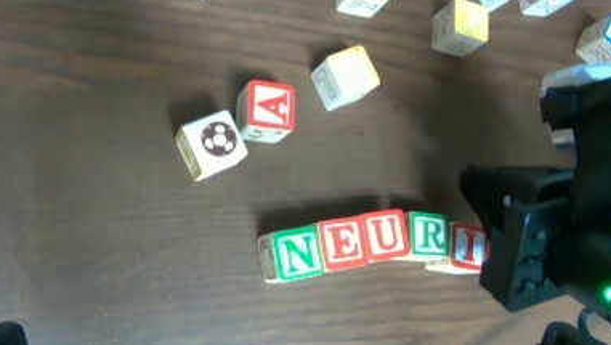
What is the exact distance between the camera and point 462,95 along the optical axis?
1.365 feet

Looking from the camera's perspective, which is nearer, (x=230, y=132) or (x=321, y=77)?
(x=230, y=132)

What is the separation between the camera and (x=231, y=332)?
0.310 metres

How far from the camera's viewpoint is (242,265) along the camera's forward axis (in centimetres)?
32.2

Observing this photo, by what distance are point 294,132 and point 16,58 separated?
0.579ft

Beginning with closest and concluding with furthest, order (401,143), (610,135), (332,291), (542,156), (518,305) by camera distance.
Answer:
1. (610,135)
2. (518,305)
3. (332,291)
4. (401,143)
5. (542,156)

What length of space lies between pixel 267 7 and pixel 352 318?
221 millimetres

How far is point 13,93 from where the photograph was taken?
0.292 metres

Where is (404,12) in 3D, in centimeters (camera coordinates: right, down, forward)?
(7.8, -12.6, 41.2)

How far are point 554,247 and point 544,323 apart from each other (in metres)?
0.137

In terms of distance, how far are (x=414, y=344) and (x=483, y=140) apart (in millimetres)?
166

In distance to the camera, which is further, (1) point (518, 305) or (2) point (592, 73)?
(1) point (518, 305)

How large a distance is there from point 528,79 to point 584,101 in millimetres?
196

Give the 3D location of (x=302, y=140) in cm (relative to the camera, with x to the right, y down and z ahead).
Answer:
(-0.3, -2.2, 35.5)

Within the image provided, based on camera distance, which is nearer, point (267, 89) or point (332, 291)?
point (267, 89)

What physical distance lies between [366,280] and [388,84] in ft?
0.475

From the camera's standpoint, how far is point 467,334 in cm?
37.2

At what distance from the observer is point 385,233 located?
33.0 centimetres

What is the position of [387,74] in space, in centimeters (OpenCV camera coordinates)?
(6.1, -7.3, 39.3)

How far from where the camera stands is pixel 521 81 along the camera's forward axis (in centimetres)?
44.2

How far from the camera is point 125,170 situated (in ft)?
1.007

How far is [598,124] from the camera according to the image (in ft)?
0.858

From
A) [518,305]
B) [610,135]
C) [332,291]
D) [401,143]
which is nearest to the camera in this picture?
[610,135]
